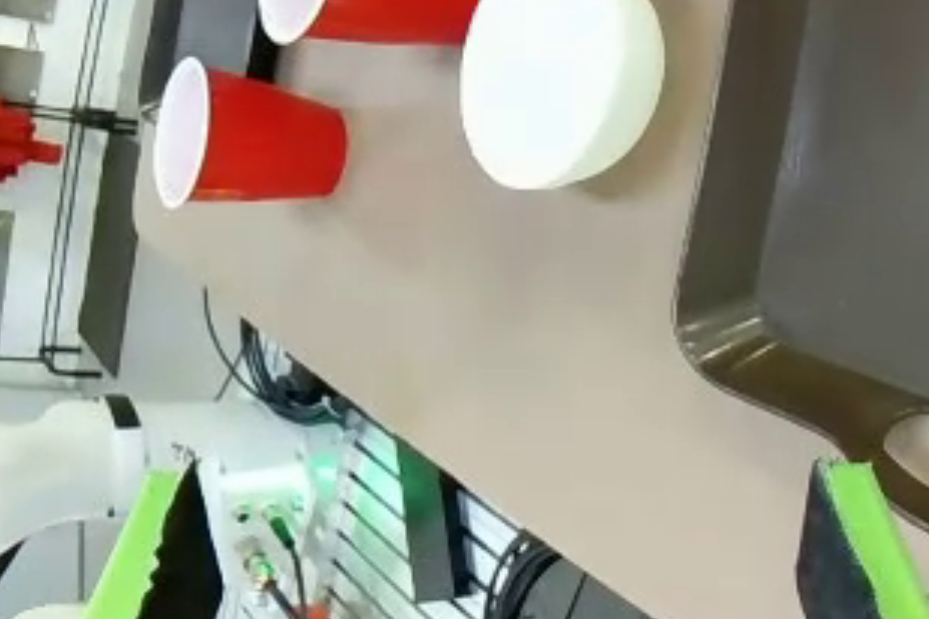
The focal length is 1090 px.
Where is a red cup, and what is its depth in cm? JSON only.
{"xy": [233, 139], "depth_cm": 67.0}
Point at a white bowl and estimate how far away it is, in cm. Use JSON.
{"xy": [560, 82], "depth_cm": 45.2}
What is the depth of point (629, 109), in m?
0.443
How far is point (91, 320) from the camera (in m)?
4.242
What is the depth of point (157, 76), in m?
1.044
